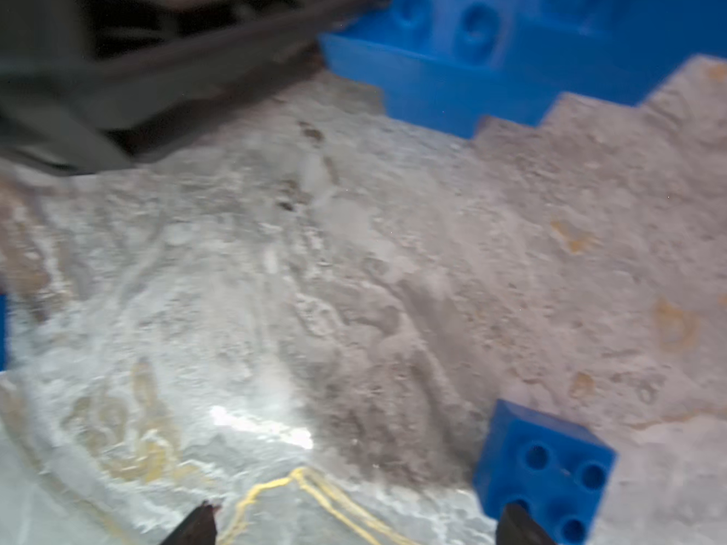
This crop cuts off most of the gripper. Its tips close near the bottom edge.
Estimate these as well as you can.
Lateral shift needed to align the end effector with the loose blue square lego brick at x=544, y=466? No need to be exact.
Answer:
Close to 6 cm right.
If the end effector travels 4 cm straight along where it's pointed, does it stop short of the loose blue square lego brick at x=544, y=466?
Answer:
nope
